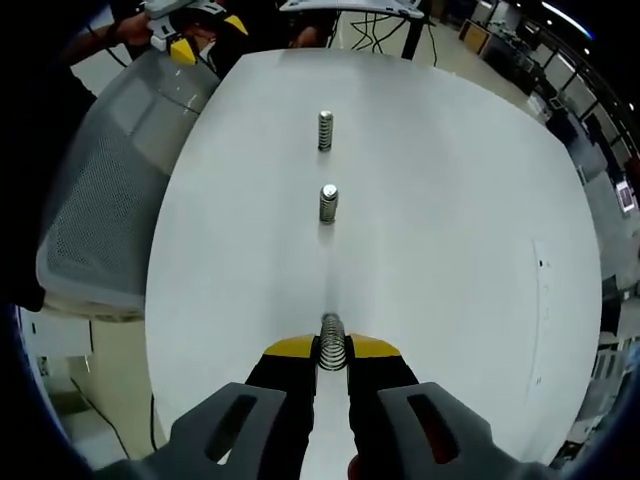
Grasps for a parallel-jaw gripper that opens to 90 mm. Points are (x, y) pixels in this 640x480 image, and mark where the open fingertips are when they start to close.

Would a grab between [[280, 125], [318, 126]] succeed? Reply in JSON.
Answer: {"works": false, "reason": "finger_hits_object"}

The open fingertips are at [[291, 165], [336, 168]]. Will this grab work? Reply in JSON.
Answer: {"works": false, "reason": "misses"}

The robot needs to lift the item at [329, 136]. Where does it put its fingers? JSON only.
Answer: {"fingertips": [[306, 134], [342, 133]]}

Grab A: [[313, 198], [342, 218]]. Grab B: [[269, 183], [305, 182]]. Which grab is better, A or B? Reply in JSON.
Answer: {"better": "A", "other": "misses"}

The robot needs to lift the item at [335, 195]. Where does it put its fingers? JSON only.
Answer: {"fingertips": [[308, 206], [347, 209]]}

